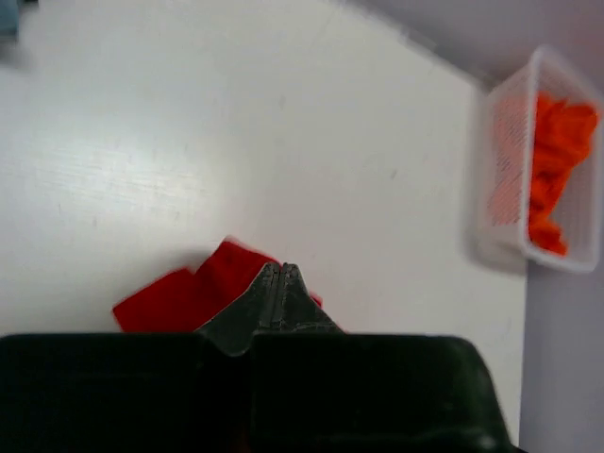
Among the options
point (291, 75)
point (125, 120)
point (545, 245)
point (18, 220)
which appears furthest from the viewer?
point (545, 245)

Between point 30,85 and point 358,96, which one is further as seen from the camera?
point 358,96

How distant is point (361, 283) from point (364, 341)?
0.499m

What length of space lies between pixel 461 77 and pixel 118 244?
0.618m

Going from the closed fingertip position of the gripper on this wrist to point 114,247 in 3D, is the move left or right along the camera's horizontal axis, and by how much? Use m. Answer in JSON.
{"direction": "left", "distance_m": 0.172}

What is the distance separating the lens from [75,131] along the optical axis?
1.139 feet

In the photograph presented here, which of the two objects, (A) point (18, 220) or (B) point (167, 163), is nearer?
(A) point (18, 220)

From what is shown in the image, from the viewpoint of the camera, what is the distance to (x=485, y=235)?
63.1cm

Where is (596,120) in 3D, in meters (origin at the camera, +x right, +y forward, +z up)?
(0.548, 0.664, 0.199)

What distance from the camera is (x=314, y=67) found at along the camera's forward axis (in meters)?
0.488

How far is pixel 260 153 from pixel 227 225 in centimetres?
9.6

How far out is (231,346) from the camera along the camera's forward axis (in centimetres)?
6.9

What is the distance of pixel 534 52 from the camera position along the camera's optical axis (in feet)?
1.940

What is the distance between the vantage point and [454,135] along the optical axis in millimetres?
632

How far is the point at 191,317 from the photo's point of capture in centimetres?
36.9

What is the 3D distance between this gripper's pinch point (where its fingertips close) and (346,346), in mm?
117

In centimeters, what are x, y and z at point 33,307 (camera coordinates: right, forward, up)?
(-23.4, 32.8, -6.9)

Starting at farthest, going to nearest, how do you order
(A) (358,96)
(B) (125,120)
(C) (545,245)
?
(C) (545,245) → (A) (358,96) → (B) (125,120)

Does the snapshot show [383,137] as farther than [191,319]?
Yes

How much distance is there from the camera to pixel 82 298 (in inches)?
13.70

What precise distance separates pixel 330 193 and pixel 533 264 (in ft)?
1.779

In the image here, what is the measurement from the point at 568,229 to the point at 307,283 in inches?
22.36

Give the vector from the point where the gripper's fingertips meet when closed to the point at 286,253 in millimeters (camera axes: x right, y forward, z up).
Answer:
(-5, 311, -12)

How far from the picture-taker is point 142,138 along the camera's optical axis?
378 mm

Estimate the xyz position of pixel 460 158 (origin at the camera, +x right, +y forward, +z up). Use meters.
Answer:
(0.286, 0.638, 0.125)

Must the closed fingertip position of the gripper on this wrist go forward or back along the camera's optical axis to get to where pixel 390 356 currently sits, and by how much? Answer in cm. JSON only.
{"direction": "back", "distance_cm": 11.7}

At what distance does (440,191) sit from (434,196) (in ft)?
0.057
